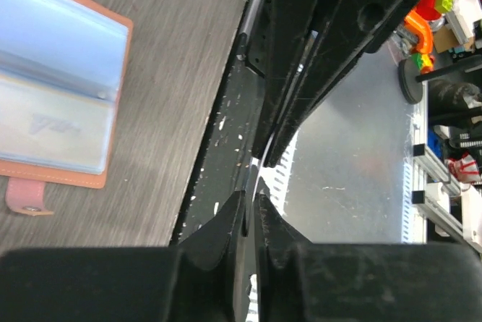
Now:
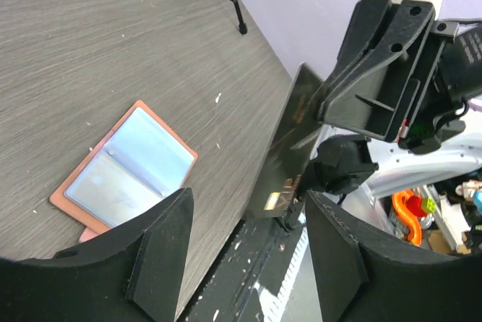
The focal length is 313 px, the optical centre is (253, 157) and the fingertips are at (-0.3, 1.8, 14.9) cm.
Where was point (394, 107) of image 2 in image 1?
out of view
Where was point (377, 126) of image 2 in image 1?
out of view
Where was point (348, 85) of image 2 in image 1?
out of view
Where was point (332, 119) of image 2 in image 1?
out of view
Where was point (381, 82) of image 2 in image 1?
out of view
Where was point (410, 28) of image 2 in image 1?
out of view
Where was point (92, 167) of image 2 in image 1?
out of view
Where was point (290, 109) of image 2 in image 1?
out of view
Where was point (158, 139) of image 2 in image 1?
[58, 14]
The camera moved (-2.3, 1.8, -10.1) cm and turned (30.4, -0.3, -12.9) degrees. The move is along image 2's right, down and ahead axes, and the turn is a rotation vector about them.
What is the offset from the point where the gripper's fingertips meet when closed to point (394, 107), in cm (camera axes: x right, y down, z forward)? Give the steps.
Same point in image 1: out of view, so can't triangulate
Depth ≈ 22.7 cm
Right of the camera = (x - centre x) · depth / focal length = (394 - 253) · 22.7 / 313 = 10.2 cm
Down from the camera = (y - centre y) · depth / focal length = (107 - 157) · 22.7 / 313 = -3.6 cm
Offset = (right, down, depth) - fingertips = (10.2, -3.6, 22.7) - (-0.3, 1.8, 14.9) = (10.5, -5.4, 7.8) cm
Between the fingers? no
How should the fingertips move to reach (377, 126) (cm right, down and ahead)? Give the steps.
Same point in image 1: out of view, so can't triangulate
Depth ≈ 23.1 cm
Right of the camera = (x - centre x) · depth / focal length = (377 - 253) · 23.1 / 313 = 9.2 cm
Down from the camera = (y - centre y) · depth / focal length = (126 - 157) · 23.1 / 313 = -2.3 cm
Offset = (right, down, depth) - fingertips = (9.2, -2.3, 23.1) - (-0.3, 1.8, 14.9) = (9.5, -4.1, 8.2) cm
Between the fingers? no
